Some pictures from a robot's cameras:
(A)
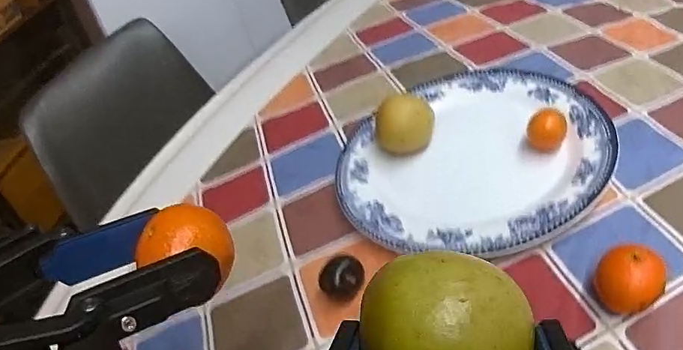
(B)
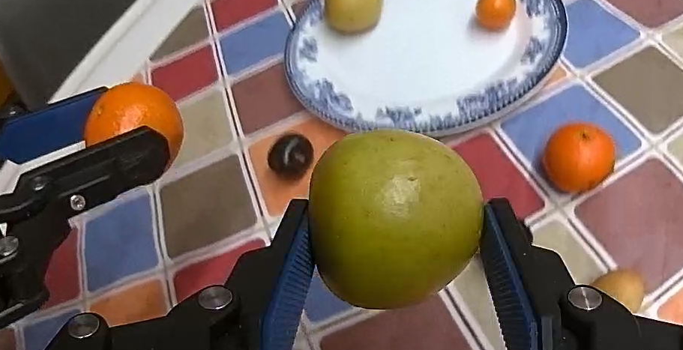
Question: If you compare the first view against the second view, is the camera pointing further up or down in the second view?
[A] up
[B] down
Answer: [B] down

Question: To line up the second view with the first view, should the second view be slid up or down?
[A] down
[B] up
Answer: [A] down

